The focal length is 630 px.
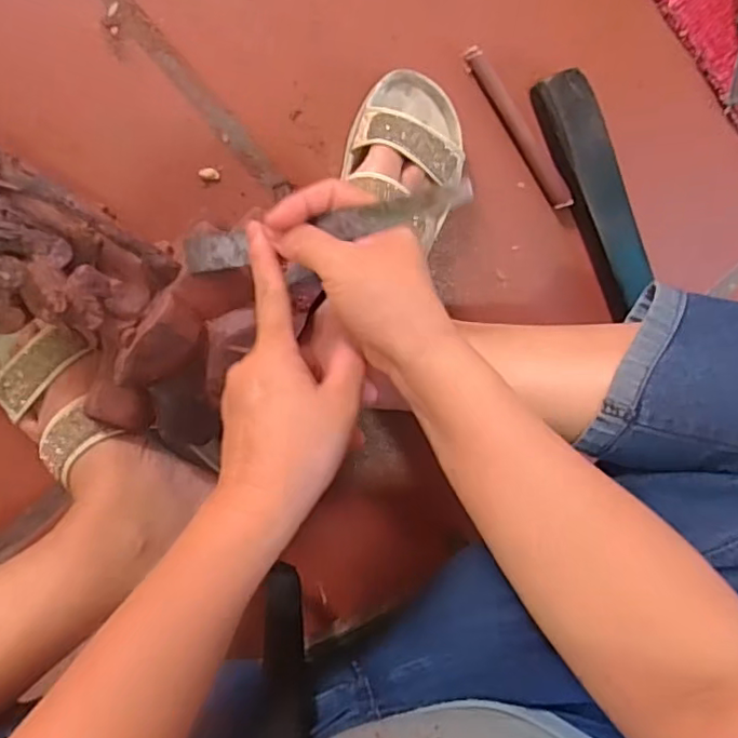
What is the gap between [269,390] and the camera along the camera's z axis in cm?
32.6

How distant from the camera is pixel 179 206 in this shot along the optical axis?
488mm

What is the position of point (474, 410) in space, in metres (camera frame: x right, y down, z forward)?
(0.052, 0.020, 0.308)

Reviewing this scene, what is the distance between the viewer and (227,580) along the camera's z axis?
30.0 centimetres

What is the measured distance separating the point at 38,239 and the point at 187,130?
0.181m

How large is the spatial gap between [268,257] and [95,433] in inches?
7.01

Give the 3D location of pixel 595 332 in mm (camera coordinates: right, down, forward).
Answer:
(144, -24, 394)

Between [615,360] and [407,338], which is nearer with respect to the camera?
[407,338]

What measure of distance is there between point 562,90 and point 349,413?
0.319 m

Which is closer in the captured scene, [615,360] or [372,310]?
[372,310]

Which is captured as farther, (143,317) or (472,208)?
(472,208)

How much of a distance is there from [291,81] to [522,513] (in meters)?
0.368

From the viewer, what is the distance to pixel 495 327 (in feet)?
1.384

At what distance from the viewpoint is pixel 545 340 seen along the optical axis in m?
0.405

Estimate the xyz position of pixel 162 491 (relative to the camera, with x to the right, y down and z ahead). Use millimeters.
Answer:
(-133, 78, 424)

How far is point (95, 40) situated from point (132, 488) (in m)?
0.326

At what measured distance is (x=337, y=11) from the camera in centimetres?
47.7

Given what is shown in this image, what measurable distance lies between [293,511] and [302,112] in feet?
1.046

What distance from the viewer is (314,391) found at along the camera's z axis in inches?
13.10

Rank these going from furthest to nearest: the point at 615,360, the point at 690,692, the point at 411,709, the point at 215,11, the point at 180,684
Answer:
the point at 215,11 → the point at 615,360 → the point at 411,709 → the point at 180,684 → the point at 690,692

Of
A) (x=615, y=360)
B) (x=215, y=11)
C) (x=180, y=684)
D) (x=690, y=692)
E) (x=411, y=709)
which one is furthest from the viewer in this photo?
(x=215, y=11)

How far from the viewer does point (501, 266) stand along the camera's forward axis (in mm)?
525

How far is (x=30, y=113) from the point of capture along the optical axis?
465 millimetres
